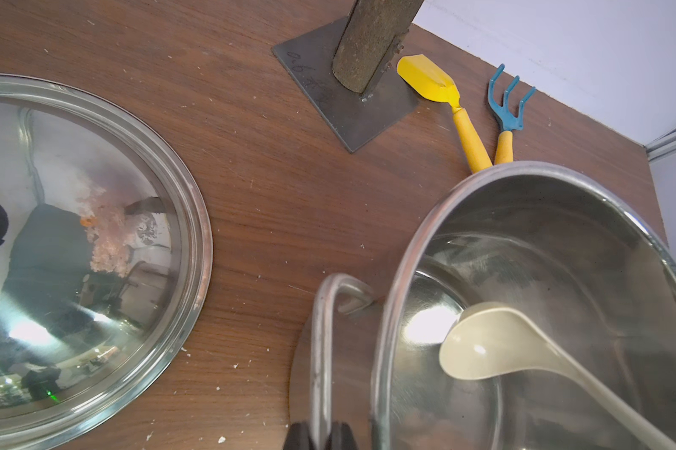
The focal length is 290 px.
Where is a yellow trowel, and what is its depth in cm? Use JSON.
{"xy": [418, 70], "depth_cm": 40.5}
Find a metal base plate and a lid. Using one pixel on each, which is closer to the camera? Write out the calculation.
Metal base plate: pixel (356, 118), depth ≈ 37.8 cm
Lid: pixel (61, 240), depth ≈ 22.3 cm
Comparison: 22.3 < 37.8
Answer: lid
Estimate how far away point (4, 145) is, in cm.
22.6
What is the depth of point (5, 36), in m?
0.26
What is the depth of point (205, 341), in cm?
24.6
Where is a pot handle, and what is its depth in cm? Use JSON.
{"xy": [319, 401], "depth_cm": 8.7}
